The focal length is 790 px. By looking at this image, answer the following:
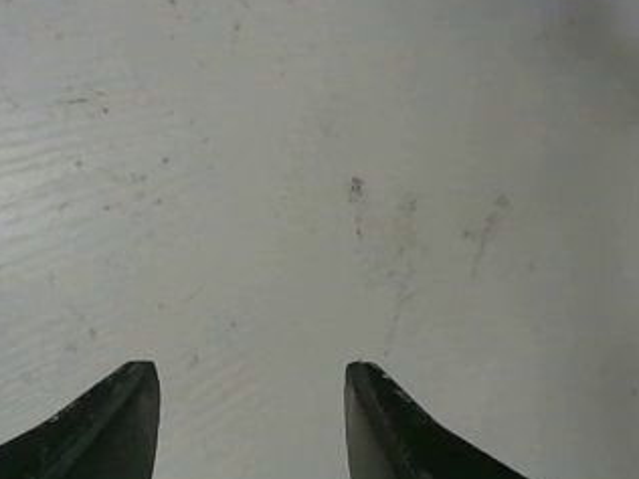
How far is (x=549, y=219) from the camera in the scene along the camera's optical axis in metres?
0.41

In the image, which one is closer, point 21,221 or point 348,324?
point 21,221

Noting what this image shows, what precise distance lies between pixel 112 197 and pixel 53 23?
2.18 inches

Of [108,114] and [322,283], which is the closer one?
[108,114]

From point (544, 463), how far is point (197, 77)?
229 millimetres

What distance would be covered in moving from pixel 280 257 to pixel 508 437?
14.1 cm

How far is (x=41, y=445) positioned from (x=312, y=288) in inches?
7.45

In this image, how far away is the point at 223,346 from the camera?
9.88 inches

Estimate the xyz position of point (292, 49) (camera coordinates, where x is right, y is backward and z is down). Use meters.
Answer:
(-0.011, -0.307, -0.072)

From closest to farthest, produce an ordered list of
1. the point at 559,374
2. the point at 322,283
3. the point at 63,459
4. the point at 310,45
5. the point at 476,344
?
the point at 63,459 < the point at 322,283 < the point at 310,45 < the point at 476,344 < the point at 559,374

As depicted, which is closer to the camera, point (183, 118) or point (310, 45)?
point (183, 118)

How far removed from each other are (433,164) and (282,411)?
142mm

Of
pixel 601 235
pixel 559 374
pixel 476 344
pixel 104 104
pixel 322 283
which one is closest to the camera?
pixel 104 104

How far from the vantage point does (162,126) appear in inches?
10.10

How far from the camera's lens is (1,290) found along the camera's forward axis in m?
0.21

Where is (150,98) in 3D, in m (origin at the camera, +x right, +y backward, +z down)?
(-0.055, -0.255, -0.045)

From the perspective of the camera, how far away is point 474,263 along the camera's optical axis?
0.35m

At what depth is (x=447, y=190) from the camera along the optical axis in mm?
355

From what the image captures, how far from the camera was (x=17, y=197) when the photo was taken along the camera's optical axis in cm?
21.5

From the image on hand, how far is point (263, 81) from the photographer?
0.29 m

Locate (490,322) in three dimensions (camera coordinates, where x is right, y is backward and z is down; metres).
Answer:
(0.076, -0.354, 0.037)

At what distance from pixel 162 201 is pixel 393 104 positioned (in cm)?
13.1

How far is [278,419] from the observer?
25.9 cm
